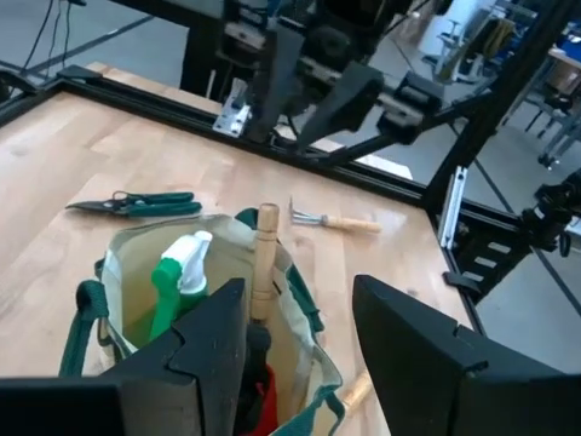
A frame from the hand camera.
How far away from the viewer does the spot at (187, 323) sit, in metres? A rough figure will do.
Roughly 0.07 metres.
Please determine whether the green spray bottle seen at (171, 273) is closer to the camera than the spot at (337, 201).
Yes.
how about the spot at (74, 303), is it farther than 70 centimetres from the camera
No.
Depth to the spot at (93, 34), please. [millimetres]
The camera is 3225 millimetres from the spot at (93, 34).
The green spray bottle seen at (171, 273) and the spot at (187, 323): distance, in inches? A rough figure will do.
Around 6 inches, point to point.
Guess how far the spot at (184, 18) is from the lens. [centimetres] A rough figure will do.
I'd estimate 93 centimetres.
